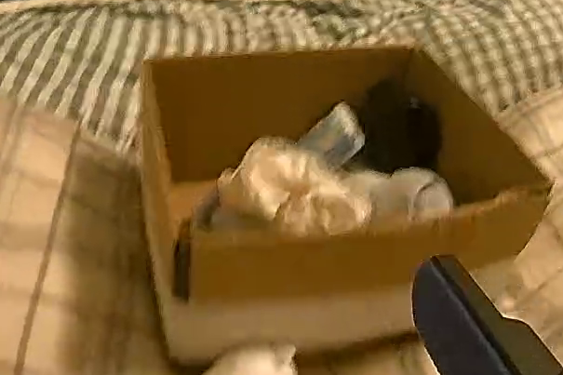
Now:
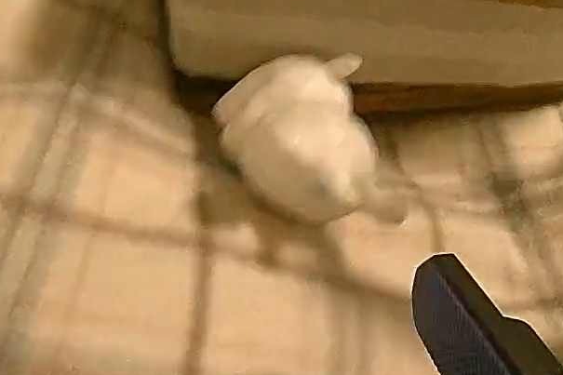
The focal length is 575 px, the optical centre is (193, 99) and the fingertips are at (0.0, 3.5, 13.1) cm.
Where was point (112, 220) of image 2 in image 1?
out of view
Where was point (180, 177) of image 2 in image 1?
out of view
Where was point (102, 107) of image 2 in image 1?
out of view
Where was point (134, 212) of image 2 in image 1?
out of view
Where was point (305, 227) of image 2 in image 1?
out of view
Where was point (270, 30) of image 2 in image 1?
[234, 333]
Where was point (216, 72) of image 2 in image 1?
[199, 358]
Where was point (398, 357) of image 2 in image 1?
out of view
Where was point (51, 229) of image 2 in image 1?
out of view
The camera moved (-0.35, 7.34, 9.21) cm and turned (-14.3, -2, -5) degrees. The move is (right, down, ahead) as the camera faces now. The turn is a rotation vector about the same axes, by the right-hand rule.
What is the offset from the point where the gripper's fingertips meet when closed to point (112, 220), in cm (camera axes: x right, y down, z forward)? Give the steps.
Match in image 1: out of view, so can't triangulate
Depth: about 15.4 cm
Right of the camera = (x - centre x) * depth / focal length = (112 - 193) * 15.4 / 575 = -2.2 cm
Down from the camera = (y - centre y) * depth / focal length = (220 - 99) * 15.4 / 575 = 3.2 cm
From the fingertips = (right, down, depth) - fingertips = (-2.2, 3.2, 15.4) - (0.0, 3.5, 13.1) = (-2.2, -0.3, 2.3) cm
Between the fingers? no
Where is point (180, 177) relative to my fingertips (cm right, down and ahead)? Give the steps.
Match in image 1: out of view, so can't triangulate
Depth: about 18.0 cm
Right of the camera = (x - centre x) * depth / focal length = (180 - 193) * 18.0 / 575 = -0.4 cm
Down from the camera = (y - centre y) * depth / focal length = (177 - 99) * 18.0 / 575 = 2.4 cm
From the fingertips = (right, down, depth) - fingertips = (-0.4, 2.4, 18.0) - (0.0, 3.5, 13.1) = (-0.4, -1.1, 4.9) cm
Between the fingers? no
